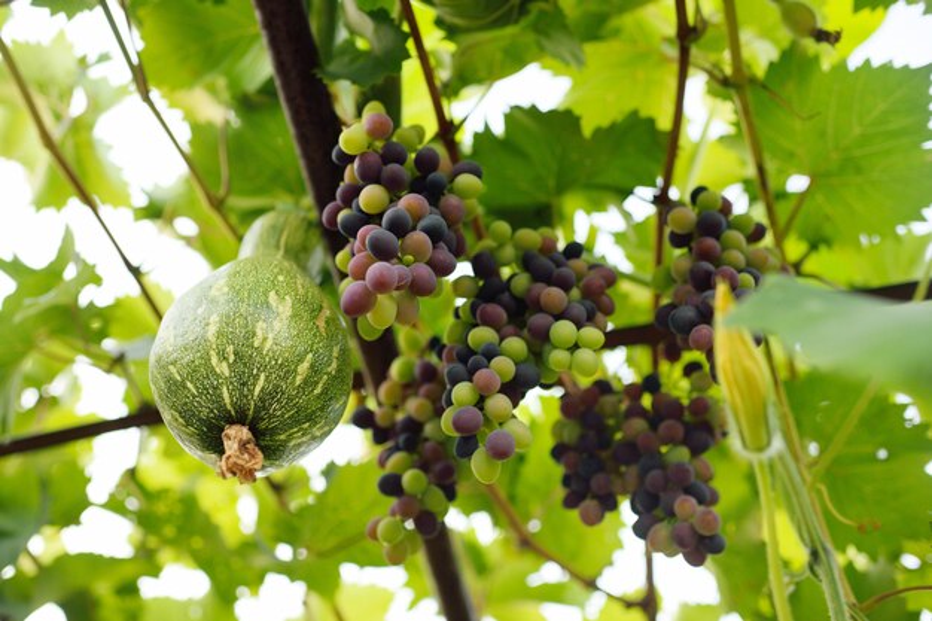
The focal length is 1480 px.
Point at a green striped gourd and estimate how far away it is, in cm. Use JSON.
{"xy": [250, 365], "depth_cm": 99.1}
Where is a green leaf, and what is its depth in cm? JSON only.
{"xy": [562, 161], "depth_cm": 122.9}
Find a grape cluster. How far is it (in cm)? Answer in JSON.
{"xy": [518, 337], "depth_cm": 98.9}
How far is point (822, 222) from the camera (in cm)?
128.3
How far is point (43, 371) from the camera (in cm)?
164.5
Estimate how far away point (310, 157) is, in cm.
108.4
